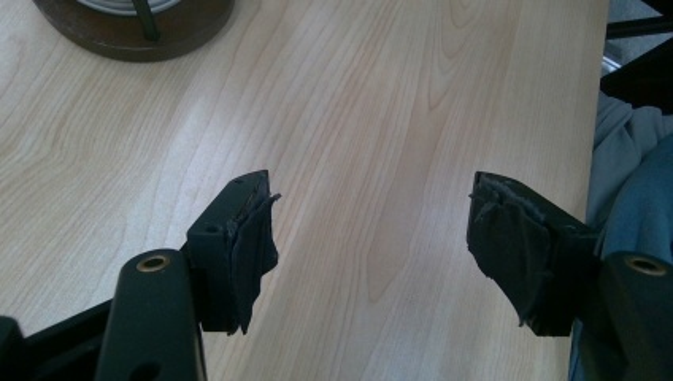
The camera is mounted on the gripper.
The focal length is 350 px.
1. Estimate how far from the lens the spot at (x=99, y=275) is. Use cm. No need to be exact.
16 cm
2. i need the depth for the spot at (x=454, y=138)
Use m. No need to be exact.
0.22 m
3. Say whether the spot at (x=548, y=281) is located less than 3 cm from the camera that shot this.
no
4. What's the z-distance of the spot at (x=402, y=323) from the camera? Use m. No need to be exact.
0.18 m
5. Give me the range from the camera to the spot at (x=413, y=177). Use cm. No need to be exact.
21 cm
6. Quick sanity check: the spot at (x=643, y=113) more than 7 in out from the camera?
yes
